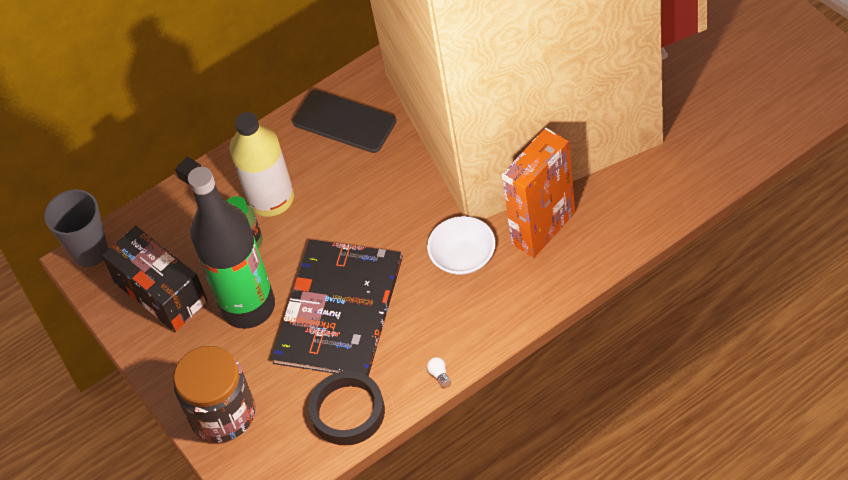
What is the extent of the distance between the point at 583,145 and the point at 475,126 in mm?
200

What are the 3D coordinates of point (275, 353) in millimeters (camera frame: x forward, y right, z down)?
(2498, -196, 150)

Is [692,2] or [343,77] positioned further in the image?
[343,77]

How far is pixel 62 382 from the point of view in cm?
347.1

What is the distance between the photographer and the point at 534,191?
243.7 cm

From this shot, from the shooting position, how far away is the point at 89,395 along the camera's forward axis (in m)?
3.45

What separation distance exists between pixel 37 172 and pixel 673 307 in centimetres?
116.3

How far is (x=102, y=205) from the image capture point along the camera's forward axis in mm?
3134

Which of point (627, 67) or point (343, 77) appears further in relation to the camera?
point (343, 77)

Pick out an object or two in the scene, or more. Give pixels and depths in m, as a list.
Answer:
- box (155,278): 2.514 m

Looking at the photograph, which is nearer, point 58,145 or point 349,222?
point 349,222

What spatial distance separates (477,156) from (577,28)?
0.23 meters

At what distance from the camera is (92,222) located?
2.54 m

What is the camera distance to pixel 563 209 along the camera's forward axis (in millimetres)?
2541

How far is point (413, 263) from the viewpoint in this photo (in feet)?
8.42

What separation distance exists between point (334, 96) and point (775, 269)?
42.03 inches

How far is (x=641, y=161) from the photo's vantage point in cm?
261.4

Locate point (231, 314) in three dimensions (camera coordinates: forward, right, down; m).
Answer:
(2.513, -0.256, 0.099)
